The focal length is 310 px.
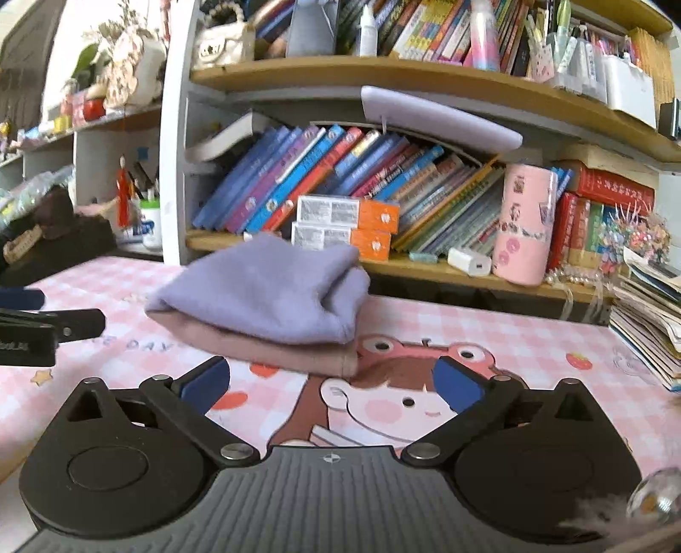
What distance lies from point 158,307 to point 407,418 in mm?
231

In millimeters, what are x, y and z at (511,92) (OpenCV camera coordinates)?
(262, -274, 338)

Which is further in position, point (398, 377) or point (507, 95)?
point (507, 95)

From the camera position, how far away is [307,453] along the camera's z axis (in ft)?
0.18

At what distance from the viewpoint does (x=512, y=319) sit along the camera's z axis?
1.229 ft

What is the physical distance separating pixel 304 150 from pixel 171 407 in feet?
1.58

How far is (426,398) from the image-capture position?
229 millimetres

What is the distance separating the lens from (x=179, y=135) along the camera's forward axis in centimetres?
43.4

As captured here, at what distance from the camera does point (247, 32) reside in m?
0.38

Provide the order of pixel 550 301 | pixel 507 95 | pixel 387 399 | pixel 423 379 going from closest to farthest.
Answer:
pixel 387 399 → pixel 423 379 → pixel 507 95 → pixel 550 301

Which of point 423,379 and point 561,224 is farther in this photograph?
point 561,224

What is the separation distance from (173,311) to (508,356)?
33.4 centimetres

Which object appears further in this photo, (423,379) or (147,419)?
(423,379)

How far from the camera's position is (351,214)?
1.447ft

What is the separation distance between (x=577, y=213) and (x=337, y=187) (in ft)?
1.45

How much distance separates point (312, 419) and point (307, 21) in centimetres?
52.9

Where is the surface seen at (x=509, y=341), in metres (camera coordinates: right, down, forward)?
(0.206, 0.067, 0.317)

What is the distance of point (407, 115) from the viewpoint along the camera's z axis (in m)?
0.37

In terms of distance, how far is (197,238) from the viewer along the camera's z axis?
0.52 metres

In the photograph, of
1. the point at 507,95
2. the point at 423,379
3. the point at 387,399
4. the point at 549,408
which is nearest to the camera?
the point at 549,408

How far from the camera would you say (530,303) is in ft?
1.37

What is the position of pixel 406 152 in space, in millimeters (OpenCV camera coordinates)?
(118, -199, 445)

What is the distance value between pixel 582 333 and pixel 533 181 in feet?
0.72
